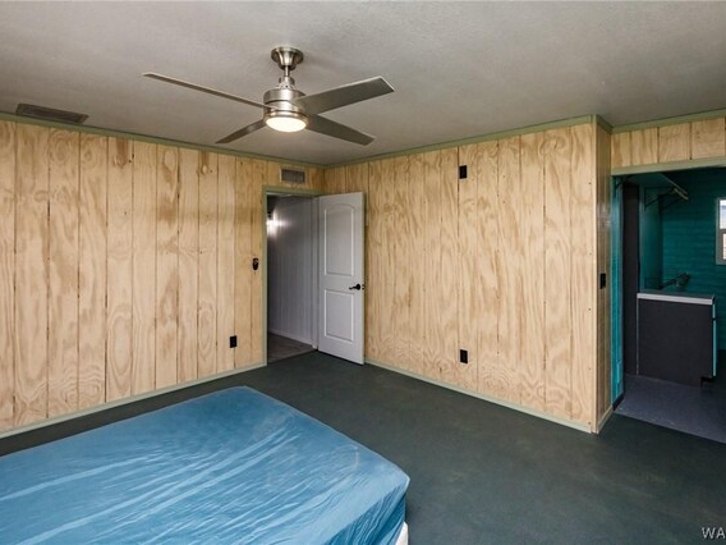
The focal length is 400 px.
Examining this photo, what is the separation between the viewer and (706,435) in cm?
309

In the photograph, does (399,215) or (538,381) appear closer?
(538,381)

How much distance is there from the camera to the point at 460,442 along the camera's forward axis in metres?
3.00

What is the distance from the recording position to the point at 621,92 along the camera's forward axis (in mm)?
2635

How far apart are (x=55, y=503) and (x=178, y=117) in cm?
269

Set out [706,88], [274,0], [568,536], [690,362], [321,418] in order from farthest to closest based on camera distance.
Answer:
[690,362]
[321,418]
[706,88]
[568,536]
[274,0]

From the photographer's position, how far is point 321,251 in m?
5.34

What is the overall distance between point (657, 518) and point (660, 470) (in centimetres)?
58

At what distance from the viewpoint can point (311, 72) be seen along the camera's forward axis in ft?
7.53

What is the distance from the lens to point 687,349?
4.18 m

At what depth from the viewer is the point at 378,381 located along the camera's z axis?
4271 millimetres

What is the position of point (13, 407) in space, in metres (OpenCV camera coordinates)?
(-2.73, 1.05, 3.09)

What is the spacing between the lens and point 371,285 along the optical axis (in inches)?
192

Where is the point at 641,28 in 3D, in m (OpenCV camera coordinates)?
(1.29, -1.13, 1.86)

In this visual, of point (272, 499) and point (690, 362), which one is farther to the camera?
point (690, 362)

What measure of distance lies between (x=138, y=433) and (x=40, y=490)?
0.52 metres

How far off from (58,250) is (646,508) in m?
4.51

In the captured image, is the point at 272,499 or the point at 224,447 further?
the point at 224,447

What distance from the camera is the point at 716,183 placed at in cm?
543

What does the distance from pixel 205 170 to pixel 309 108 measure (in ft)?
8.72

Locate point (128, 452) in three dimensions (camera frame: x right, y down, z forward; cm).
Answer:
(-117, 90, 198)

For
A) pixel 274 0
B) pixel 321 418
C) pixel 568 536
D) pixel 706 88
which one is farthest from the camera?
pixel 321 418

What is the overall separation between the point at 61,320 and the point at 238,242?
1.77 meters
